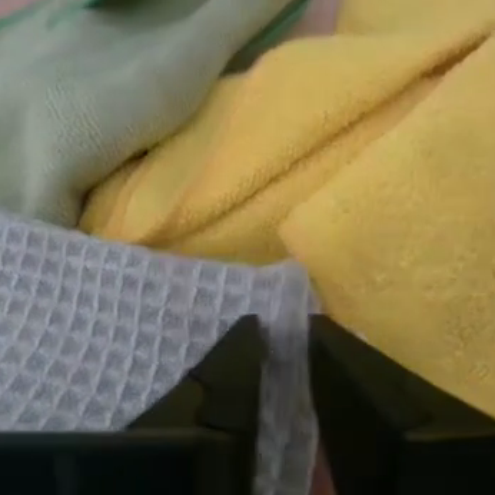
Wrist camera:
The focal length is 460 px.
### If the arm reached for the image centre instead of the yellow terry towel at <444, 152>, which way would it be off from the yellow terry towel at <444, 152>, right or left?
left

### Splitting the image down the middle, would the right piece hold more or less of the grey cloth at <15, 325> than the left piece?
less

